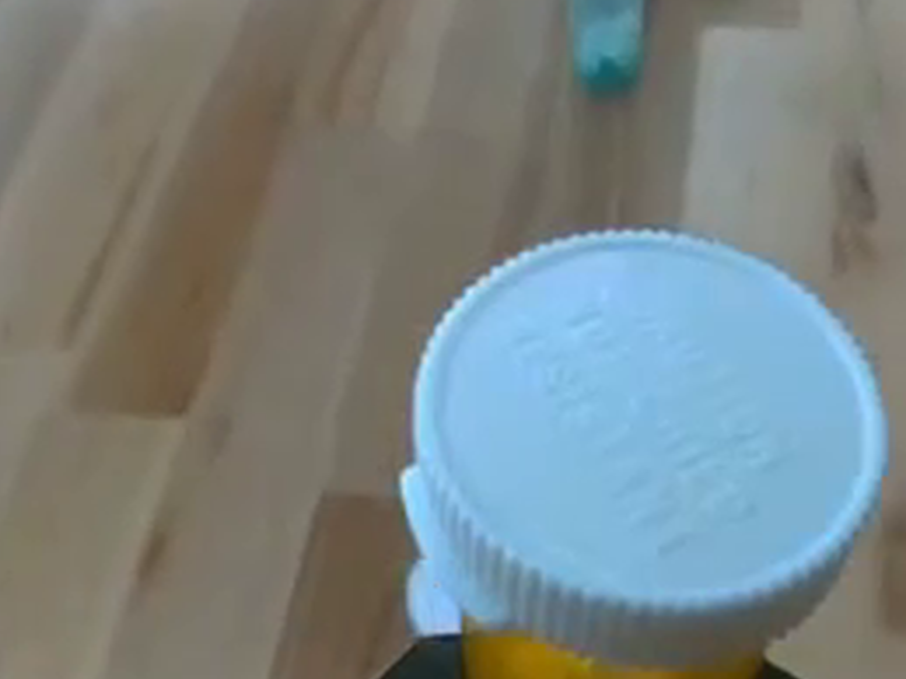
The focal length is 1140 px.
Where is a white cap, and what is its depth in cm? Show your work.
Position in the image: (648, 418)
Edges: (417, 377), (865, 517)
Size in pixels = sqrt((865 - 417)^2 + (517 - 377)^2) = 469 px
Physical size ≈ 2.6 cm
Distance = focal length * physical size / size in pixels = 1140 * 2.6 / 469 = 6.3 cm
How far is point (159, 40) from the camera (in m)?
0.410
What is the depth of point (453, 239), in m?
0.348
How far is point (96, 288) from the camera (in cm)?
35.2
